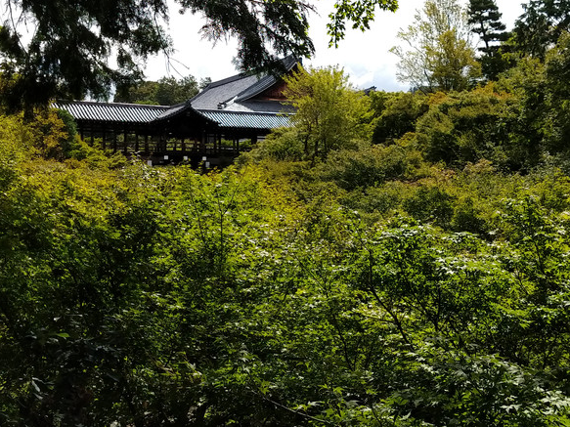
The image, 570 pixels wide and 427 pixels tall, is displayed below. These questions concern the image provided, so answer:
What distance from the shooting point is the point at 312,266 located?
5755 millimetres

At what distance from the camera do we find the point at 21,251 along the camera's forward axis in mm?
6973

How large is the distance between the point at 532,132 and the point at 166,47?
11675 millimetres

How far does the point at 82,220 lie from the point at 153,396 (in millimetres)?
3080

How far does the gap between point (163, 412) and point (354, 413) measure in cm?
232

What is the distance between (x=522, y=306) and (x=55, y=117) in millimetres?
14627

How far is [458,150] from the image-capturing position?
1819cm

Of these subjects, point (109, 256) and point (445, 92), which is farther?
point (445, 92)

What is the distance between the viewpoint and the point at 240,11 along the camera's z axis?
6.14 metres

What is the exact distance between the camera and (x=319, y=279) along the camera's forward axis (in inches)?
212

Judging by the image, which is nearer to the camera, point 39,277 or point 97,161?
point 39,277

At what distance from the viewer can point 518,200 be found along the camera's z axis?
510 centimetres

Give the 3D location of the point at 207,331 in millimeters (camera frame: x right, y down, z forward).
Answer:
(-575, 892, 5024)

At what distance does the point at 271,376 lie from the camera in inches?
181

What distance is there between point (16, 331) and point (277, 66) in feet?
13.1

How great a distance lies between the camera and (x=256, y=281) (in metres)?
5.70

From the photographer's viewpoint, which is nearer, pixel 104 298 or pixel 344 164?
pixel 104 298

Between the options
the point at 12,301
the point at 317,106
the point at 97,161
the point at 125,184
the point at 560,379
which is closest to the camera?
the point at 560,379

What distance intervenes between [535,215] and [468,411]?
199 cm

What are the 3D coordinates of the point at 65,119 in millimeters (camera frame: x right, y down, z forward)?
(-5646, -2436, 17316)

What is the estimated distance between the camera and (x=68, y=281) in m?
6.00

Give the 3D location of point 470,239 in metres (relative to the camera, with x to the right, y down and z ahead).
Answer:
(1.66, 0.23, 5.71)

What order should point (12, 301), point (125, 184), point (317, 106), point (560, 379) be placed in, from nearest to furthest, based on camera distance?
point (560, 379)
point (12, 301)
point (125, 184)
point (317, 106)
